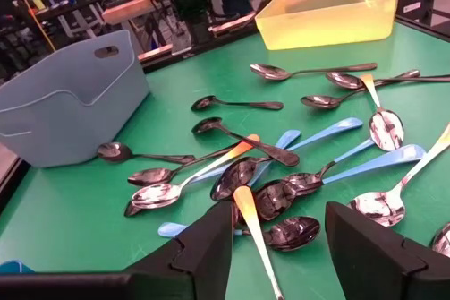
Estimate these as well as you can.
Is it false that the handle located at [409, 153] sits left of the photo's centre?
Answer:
yes
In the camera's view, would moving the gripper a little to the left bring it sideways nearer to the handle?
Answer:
no
